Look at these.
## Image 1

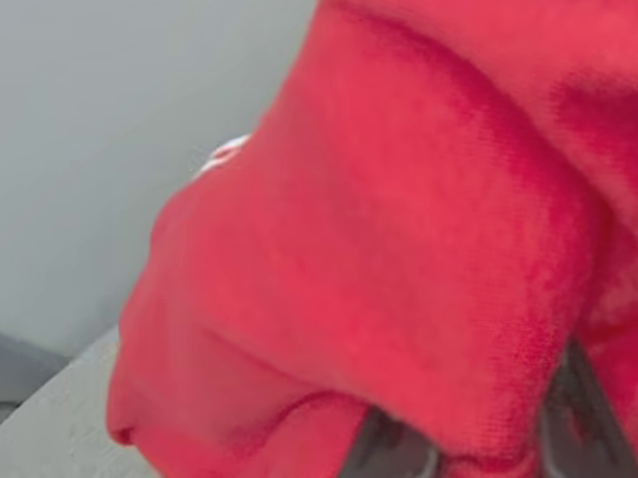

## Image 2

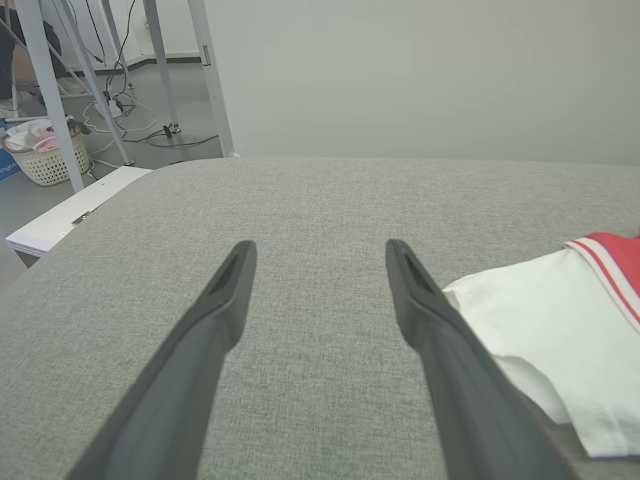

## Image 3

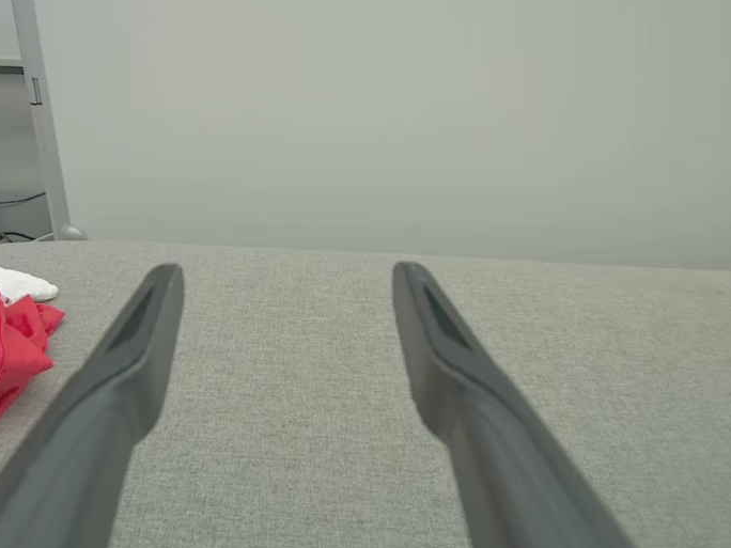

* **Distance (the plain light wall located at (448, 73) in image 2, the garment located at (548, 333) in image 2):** 18.9 inches
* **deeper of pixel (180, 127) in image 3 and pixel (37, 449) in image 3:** pixel (180, 127) in image 3
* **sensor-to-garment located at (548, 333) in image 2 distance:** 7.6 inches
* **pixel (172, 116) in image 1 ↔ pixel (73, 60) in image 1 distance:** 3.0 inches
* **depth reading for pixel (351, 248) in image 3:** 29.1 inches
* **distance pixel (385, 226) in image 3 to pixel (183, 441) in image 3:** 19.6 inches
